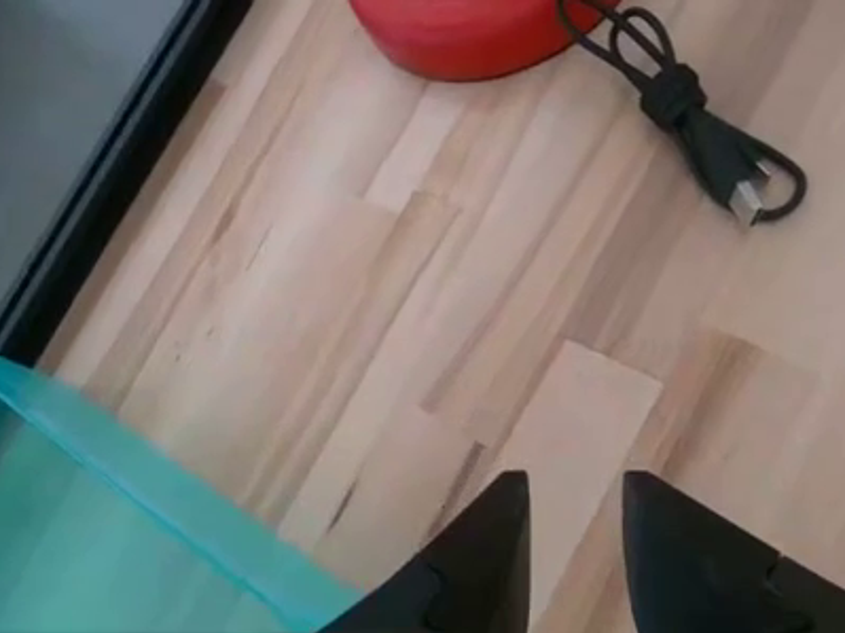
the translucent teal plastic bin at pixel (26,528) lateral offset from the fingertips = left 24.7 cm
forward distance from the fingertips along the approach axis to the translucent teal plastic bin = 18.6 cm
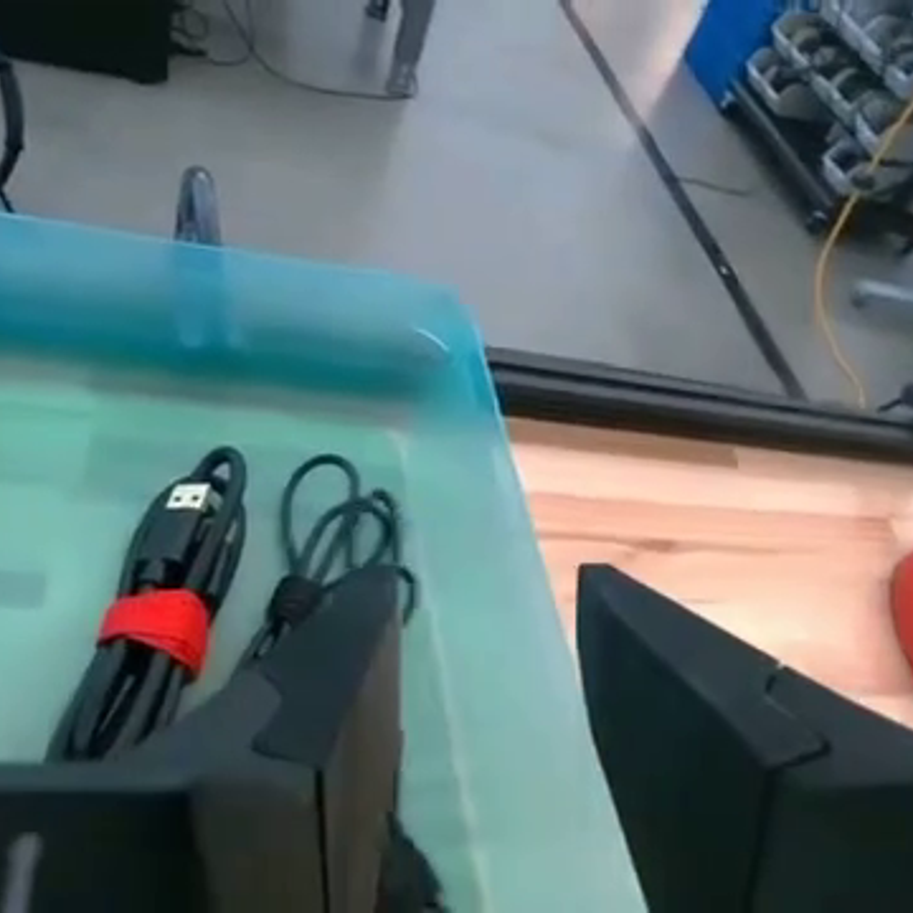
the translucent teal plastic bin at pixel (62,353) lateral offset from the fingertips = left 14.2 cm
forward distance from the fingertips along the approach axis to the translucent teal plastic bin = 20.0 cm
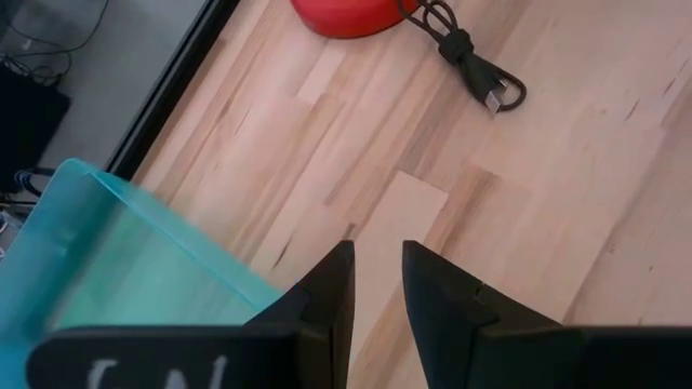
the translucent teal plastic bin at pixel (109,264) lateral offset from the fingertips = left 24.8 cm
forward distance from the fingertips along the approach axis to the translucent teal plastic bin = 20.3 cm
